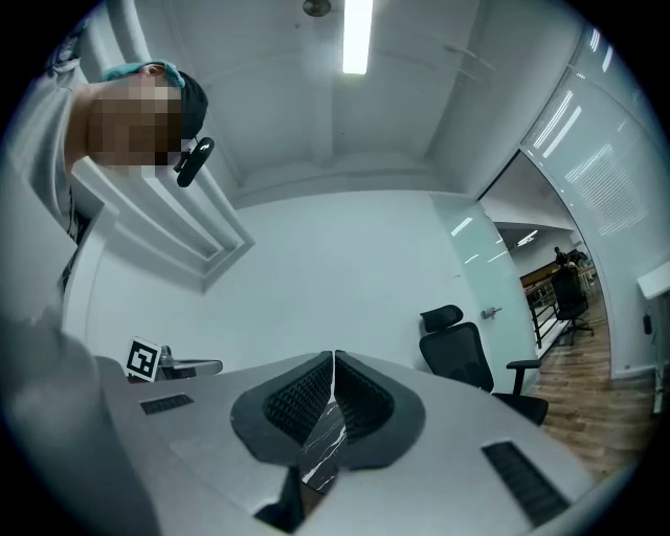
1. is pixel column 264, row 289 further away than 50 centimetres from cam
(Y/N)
Y
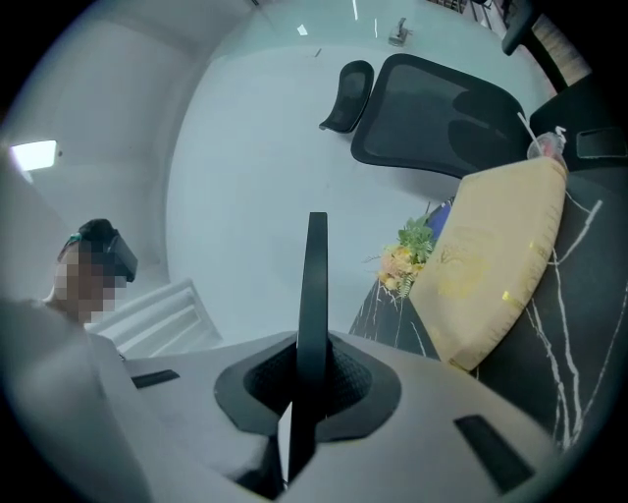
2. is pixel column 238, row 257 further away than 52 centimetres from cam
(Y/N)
Y
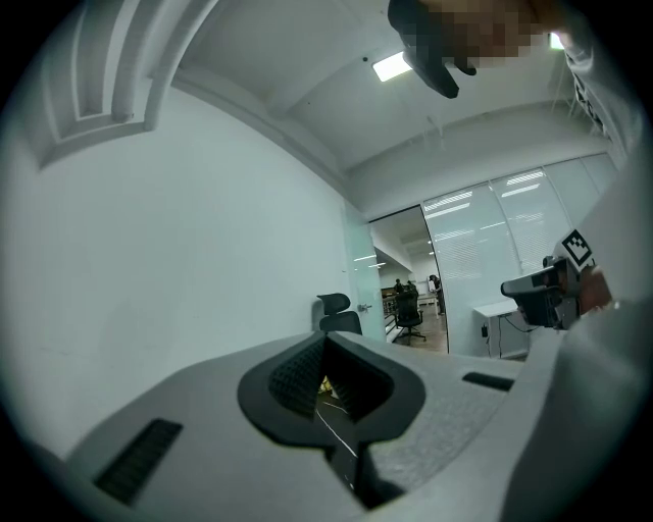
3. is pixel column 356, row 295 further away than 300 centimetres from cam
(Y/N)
N
